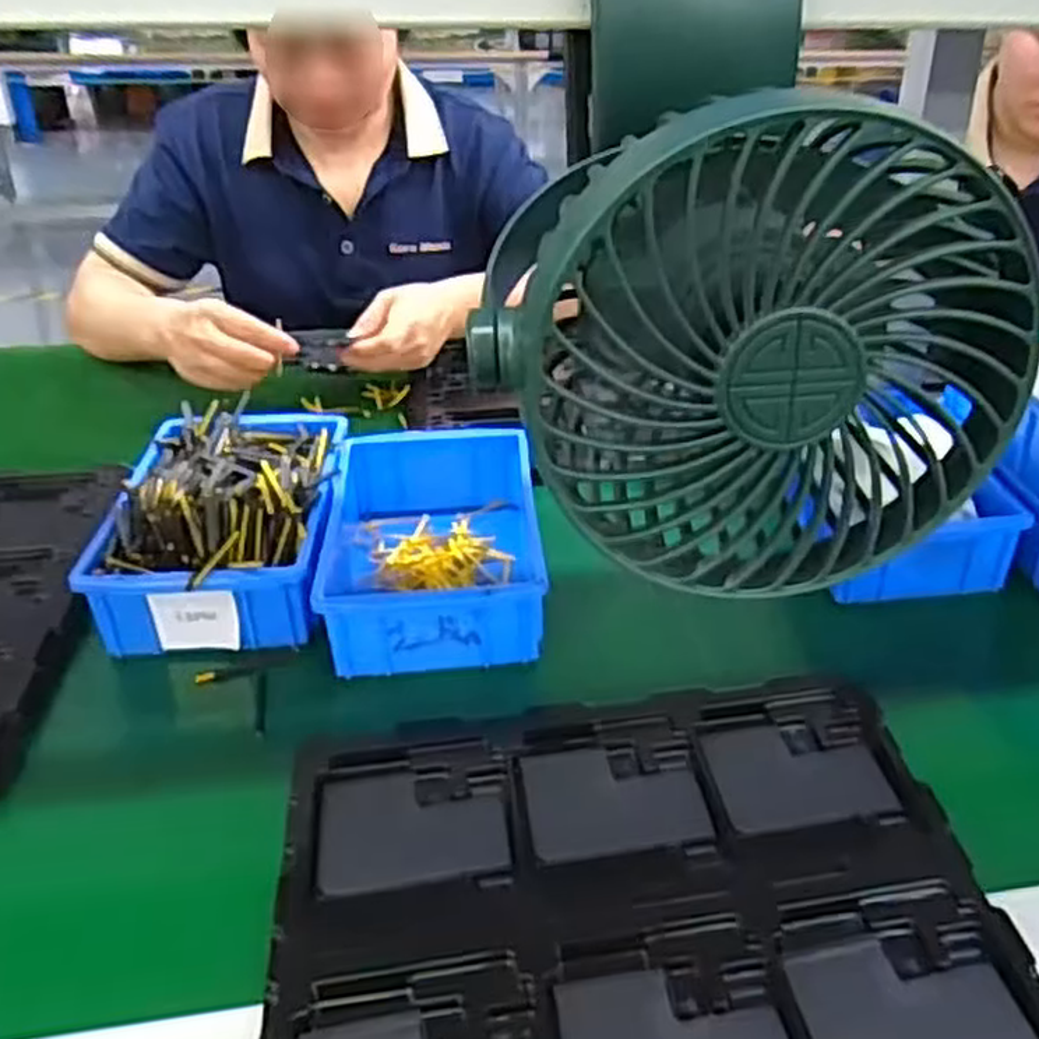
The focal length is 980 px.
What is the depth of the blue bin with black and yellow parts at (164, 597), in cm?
67.1
